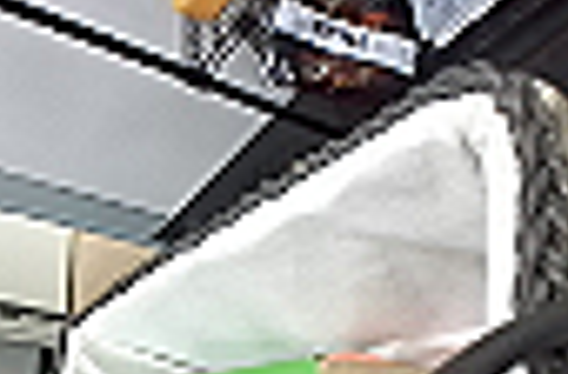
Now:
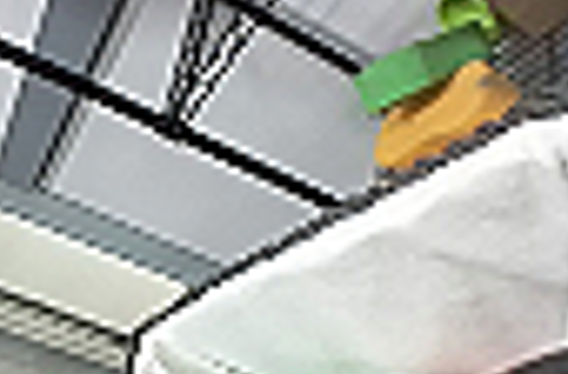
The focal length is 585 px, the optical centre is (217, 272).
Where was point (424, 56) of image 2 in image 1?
out of view
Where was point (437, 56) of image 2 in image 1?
out of view
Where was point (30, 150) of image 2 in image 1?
out of view
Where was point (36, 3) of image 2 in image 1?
out of view
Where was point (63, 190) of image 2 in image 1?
out of view
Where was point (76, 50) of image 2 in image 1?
out of view
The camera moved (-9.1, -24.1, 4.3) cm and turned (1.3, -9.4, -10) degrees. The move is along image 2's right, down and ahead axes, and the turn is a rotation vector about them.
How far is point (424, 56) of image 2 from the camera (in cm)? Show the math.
Same point in image 1: out of view, so can't triangulate
Estimated depth ~ 82.4 cm
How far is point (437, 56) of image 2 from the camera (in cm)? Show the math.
Same point in image 1: out of view, so can't triangulate
Estimated depth ~ 83.6 cm
